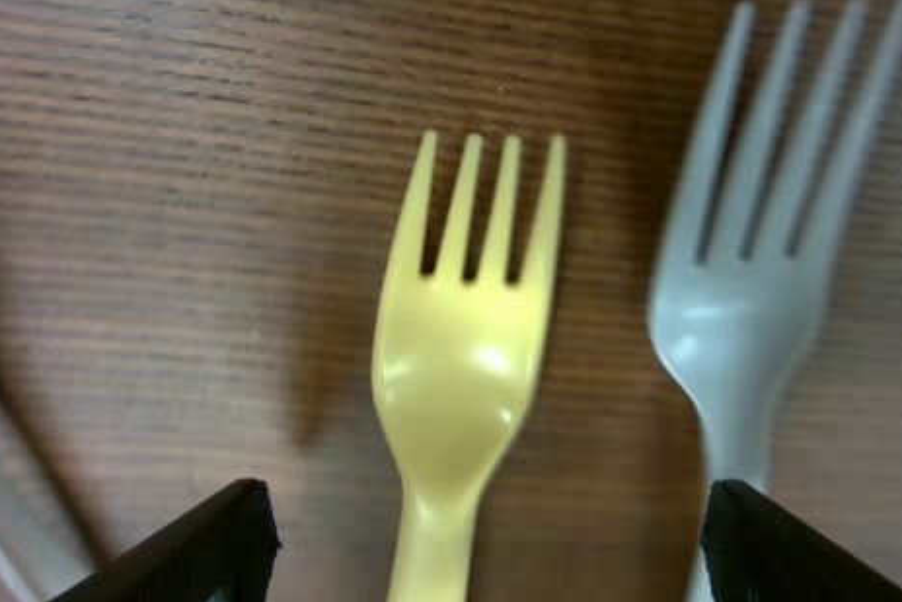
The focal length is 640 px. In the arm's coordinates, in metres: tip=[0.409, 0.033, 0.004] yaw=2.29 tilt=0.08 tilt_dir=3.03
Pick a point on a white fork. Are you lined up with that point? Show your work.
White fork: pixel (788, 226)
Spot straight below the gripper: (488, 481)
Gap right in the image ≈ 0.046 m
Gap up in the image ≈ 0.040 m
Image right, in the arm's axes = (cos(yaw), sin(yaw)) = (cos(2.29), sin(2.29)) = (-0.659, 0.752)
Image up, in the arm's axes = (-sin(yaw), cos(yaw)) = (-0.752, -0.659)
Move = gap right × image right + gap up × image up = 0.046 × (-0.659, 0.752) + 0.040 × (-0.752, -0.659) = (-0.060, 0.008) m
Target = tip + move = (0.409, 0.033) + (-0.060, 0.008) = (0.349, 0.041) m
Distance to move = √((-0.060)² + 0.008²) = 0.061 m
Lined up (within 0.02 m)? 0.061 ≥ 0.02, so no
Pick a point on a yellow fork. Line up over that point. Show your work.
Yellow fork: pixel (464, 363)
Spot straight below the gripper: (488, 481)
Gap right in the image ≈ -0.003 m
Gap up in the image ≈ 0.020 m
Image right, in the arm's axes = (cos(yaw), sin(yaw)) = (cos(2.29), sin(2.29)) = (-0.659, 0.752)
Image up, in the arm's axes = (-sin(yaw), cos(yaw)) = (-0.752, -0.659)
Move = gap right × image right + gap up × image up = -0.003 × (-0.659, 0.752) + 0.020 × (-0.752, -0.659) = (-0.013, -0.015) m
Target = tip + move = (0.409, 0.033) + (-0.013, -0.015) = (0.396, 0.018) m
Distance to move = √((-0.013)² + (-0.015)²) = 0.01985 m
Already lined up (within 0.02 m)? 0.01985 < 0.02, so yes
